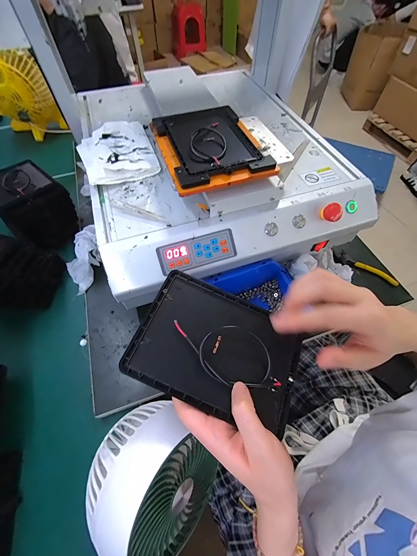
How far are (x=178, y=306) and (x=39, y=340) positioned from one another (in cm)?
35.8

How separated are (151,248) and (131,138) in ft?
0.890

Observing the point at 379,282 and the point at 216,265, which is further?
the point at 379,282

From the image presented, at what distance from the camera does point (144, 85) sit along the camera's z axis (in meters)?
0.623

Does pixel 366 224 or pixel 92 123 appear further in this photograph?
pixel 92 123

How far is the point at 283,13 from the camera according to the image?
515 mm

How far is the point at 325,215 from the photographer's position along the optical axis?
37.7 cm

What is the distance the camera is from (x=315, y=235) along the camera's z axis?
1.292ft

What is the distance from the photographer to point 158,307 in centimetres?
25.0

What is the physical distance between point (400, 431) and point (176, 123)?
54.6cm

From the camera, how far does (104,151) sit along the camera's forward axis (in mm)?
435

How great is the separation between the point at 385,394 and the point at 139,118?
2.718ft

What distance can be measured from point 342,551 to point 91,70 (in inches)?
57.11

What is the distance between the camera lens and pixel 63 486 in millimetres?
345

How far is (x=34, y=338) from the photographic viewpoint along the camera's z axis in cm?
45.0

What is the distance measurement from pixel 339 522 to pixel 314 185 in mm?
443

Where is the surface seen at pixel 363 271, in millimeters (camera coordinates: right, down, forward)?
(320, -13, 492)

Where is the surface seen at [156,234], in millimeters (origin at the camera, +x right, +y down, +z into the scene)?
(-75, -64, 348)

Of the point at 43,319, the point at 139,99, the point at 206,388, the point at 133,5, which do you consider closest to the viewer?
the point at 206,388

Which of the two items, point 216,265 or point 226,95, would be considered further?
point 226,95

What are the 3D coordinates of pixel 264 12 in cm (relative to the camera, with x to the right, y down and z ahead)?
(13.1, -61.8, 55.4)

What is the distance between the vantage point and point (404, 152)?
2085 mm

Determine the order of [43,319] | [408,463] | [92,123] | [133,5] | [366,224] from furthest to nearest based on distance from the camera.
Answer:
1. [133,5]
2. [92,123]
3. [43,319]
4. [366,224]
5. [408,463]
